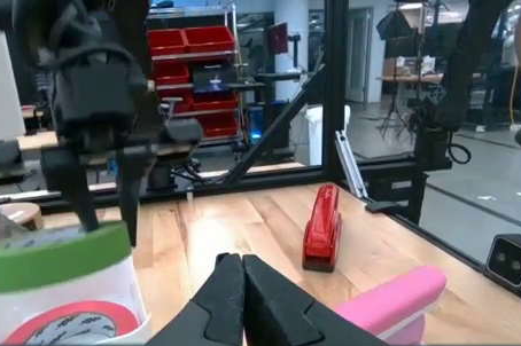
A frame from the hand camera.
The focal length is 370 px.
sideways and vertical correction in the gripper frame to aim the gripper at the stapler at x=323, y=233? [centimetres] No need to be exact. right: 13 cm, then down: 13 cm
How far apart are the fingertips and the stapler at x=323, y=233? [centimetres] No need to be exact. about 38 cm
